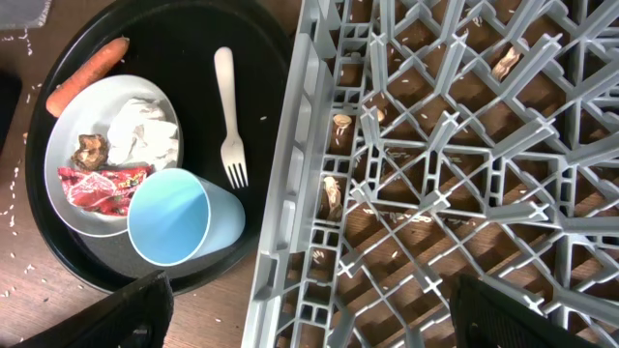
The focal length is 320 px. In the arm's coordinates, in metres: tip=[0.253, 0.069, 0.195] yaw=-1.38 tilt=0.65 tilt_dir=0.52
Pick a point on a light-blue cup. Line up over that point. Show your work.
Light-blue cup: at (186, 218)
Going straight down, the gripper lands at: (350, 258)
Error right in the image ≈ -0.166 m
Error up in the image ≈ 0.030 m
Image right, in the arm's axes = (cos(yaw), sin(yaw)) = (cos(-1.38), sin(-1.38)) = (0.190, -0.982)
Image up, in the arm's axes = (-sin(yaw), cos(yaw)) = (0.982, 0.190)
Move = error right × image right + error up × image up = -0.166 × (0.190, -0.982) + 0.030 × (0.982, 0.190) = (-0.002, 0.169) m
Goal = tip + move = (0.253, 0.069) + (-0.002, 0.169) = (0.251, 0.238) m
Length of the move = √((-0.002)² + 0.169²) = 0.169 m
Lined up before the move (within 0.02 m)? 0.169 ≥ 0.02, so no
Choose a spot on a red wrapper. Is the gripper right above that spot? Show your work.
Red wrapper: at (100, 189)
Going straight down, the gripper lands at: (350, 258)
Error right in the image ≈ -0.294 m
Error up in the image ≈ 0.064 m
Image right, in the arm's axes = (cos(yaw), sin(yaw)) = (cos(-1.38), sin(-1.38)) = (0.190, -0.982)
Image up, in the arm's axes = (-sin(yaw), cos(yaw)) = (0.982, 0.190)
Move = error right × image right + error up × image up = -0.294 × (0.190, -0.982) + 0.064 × (0.982, 0.190) = (0.007, 0.301) m
Goal = tip + move = (0.253, 0.069) + (0.007, 0.301) = (0.260, 0.370) m
Length of the move = √(0.007² + 0.301²) = 0.301 m
Lined up (within 0.02 m)? 0.301 ≥ 0.02, so no
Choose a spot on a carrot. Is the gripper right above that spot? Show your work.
Carrot: at (95, 68)
Going straight down, the gripper lands at: (350, 258)
Error right in the image ≈ -0.312 m
Error up in the image ≈ 0.213 m
Image right, in the arm's axes = (cos(yaw), sin(yaw)) = (cos(-1.38), sin(-1.38)) = (0.190, -0.982)
Image up, in the arm's axes = (-sin(yaw), cos(yaw)) = (0.982, 0.190)
Move = error right × image right + error up × image up = -0.312 × (0.190, -0.982) + 0.213 × (0.982, 0.190) = (0.150, 0.347) m
Goal = tip + move = (0.253, 0.069) + (0.150, 0.347) = (0.403, 0.416) m
Length of the move = √(0.150² + 0.347²) = 0.378 m
Lined up (within 0.02 m)? 0.378 ≥ 0.02, so no
